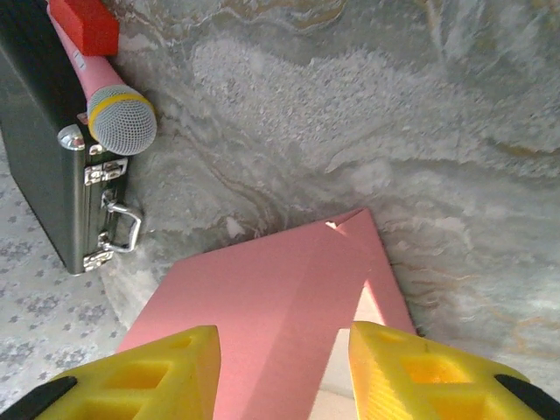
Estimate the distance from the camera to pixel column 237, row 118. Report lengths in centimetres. 22.3
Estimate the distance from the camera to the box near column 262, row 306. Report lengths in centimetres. 15.9
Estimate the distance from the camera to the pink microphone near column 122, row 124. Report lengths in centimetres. 25.8
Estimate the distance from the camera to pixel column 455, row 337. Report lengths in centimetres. 17.0
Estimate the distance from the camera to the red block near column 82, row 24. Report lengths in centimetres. 26.4
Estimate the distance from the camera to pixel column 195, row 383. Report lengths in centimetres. 7.1
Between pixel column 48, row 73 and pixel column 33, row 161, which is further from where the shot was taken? pixel column 33, row 161
